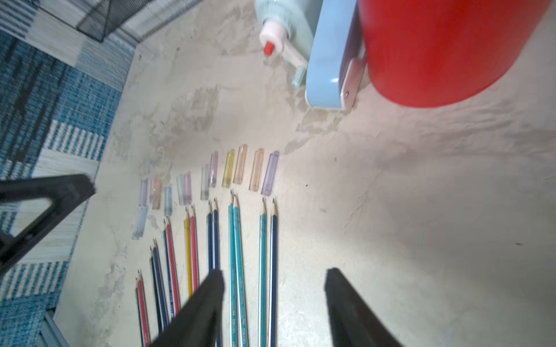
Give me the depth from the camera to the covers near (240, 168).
26.5 centimeters from the camera.
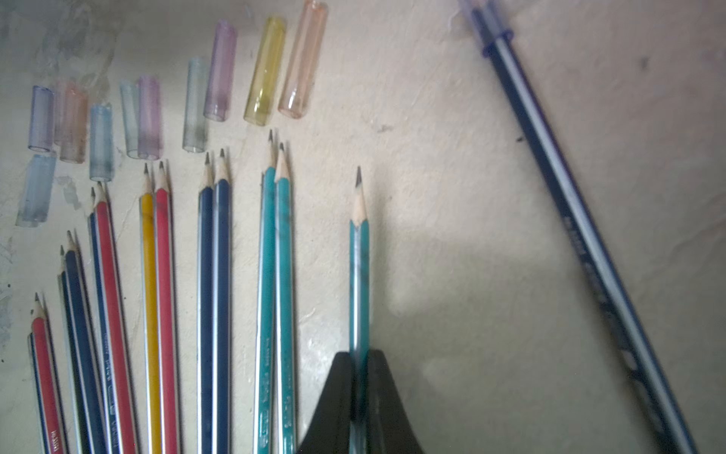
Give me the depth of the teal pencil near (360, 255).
10.2 centimeters from the camera.
